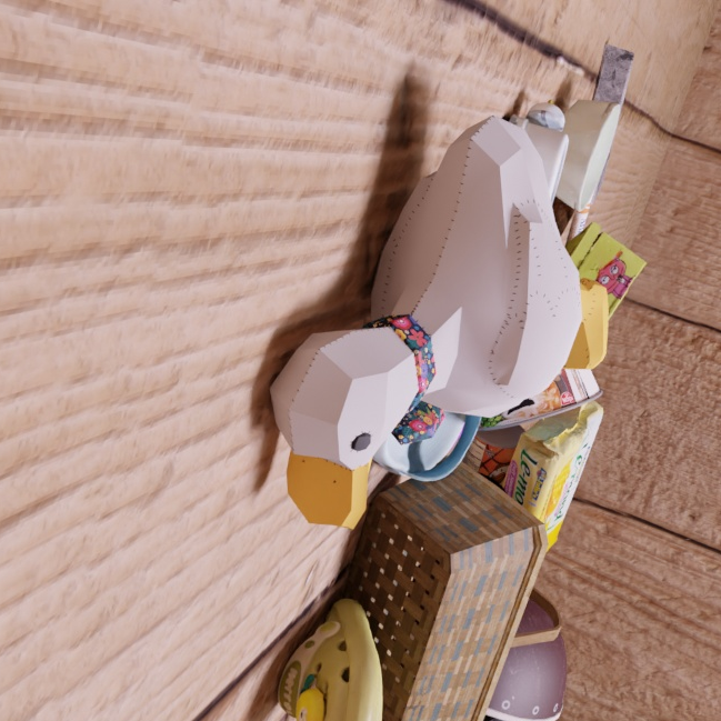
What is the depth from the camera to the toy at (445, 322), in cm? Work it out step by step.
Opposite edges: (568, 140), (297, 507)
True size across the line of sight: about 28.5 cm
Size in the image = sqrt((568 - 297)^2 + (507 - 140)^2) = 456 px
Focal length: about 1020 px
Depth = focal length * true size / size in the image = 1020 * 28.5 / 456 = 63.8 cm
